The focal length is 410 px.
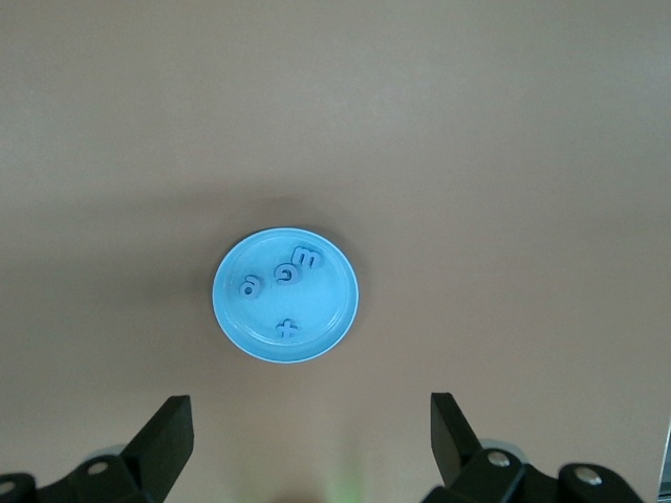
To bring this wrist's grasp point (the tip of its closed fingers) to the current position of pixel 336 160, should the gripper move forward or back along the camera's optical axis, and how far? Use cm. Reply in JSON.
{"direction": "forward", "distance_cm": 37.1}

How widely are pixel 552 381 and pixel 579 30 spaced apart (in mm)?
514

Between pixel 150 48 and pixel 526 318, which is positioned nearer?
pixel 150 48

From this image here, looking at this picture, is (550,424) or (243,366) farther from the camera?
(550,424)

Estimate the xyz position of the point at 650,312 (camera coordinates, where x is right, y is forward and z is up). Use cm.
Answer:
(49.3, 63.3, -9.4)

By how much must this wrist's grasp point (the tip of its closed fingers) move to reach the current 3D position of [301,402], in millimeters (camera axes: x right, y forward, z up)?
(-45, 459, -171)

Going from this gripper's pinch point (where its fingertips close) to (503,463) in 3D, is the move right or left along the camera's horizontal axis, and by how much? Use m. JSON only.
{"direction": "right", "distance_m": 0.052}

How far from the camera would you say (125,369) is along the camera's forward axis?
1.920ft

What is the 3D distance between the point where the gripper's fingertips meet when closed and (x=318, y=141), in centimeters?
41.6

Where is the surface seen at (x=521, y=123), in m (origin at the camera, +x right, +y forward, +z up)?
(0.246, 0.540, 0.175)

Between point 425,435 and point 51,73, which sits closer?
point 51,73

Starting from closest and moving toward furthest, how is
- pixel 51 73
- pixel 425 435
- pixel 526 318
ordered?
pixel 51 73 < pixel 526 318 < pixel 425 435

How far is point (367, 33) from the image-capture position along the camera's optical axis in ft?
1.628

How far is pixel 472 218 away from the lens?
1.869 feet

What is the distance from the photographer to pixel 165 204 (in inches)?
20.91

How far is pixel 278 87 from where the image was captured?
505 mm

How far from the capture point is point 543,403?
2.169 ft

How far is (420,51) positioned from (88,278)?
53.0 cm

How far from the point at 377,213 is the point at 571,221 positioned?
0.285 meters

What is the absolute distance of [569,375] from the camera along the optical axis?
0.652 m

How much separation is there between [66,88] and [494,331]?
0.664 meters

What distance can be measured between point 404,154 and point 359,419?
0.411m

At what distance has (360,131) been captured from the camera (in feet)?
1.728

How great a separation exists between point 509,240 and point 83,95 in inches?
23.23

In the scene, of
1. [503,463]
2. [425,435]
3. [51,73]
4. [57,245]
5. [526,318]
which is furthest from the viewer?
[425,435]

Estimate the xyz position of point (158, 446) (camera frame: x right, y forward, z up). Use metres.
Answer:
(-0.054, 0.120, -0.058)

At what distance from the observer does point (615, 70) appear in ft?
1.746
